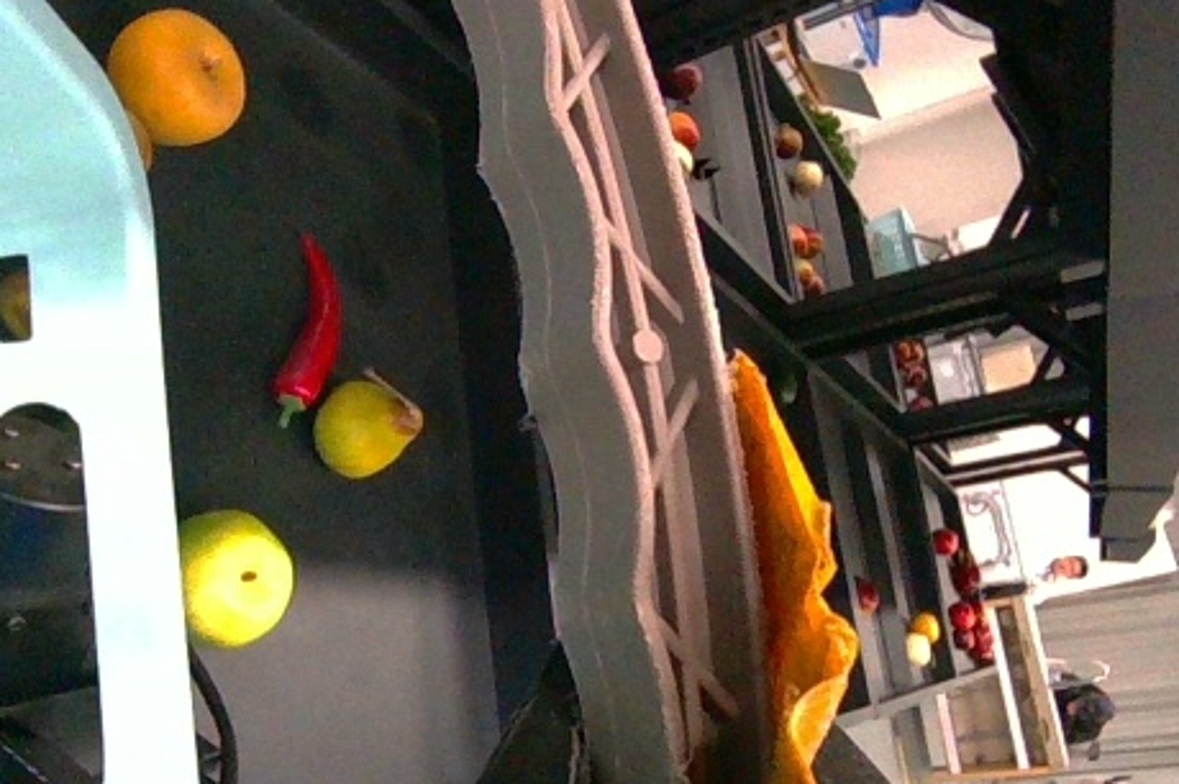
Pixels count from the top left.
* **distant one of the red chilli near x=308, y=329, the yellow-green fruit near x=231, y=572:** red chilli
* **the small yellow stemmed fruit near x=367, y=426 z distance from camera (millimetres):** 731
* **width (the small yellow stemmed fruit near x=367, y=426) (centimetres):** 7
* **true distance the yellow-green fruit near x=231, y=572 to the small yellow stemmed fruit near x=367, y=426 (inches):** 7
